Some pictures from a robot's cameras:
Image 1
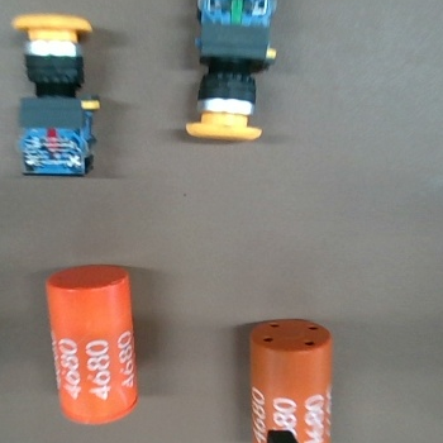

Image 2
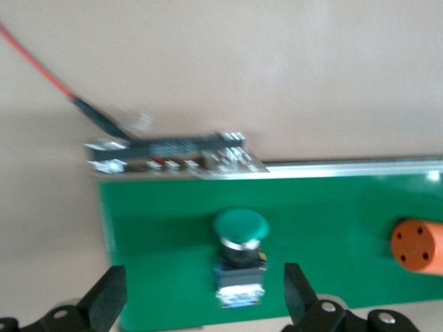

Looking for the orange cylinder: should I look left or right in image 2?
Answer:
right
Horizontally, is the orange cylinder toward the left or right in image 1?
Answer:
left
